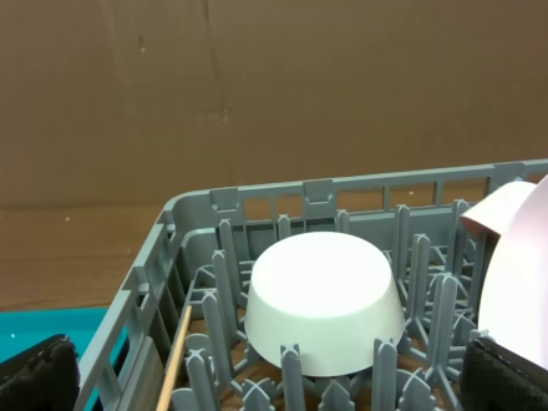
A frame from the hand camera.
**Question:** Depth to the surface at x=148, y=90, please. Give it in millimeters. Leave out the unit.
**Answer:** 592

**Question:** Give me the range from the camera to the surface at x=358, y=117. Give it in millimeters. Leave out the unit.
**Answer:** 582

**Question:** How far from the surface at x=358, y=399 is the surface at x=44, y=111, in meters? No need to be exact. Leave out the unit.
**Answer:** 0.61

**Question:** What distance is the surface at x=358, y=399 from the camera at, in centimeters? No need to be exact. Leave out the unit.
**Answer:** 29

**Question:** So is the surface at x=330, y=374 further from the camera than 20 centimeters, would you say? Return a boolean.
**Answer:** True

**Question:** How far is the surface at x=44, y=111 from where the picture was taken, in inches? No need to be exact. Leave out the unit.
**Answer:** 24

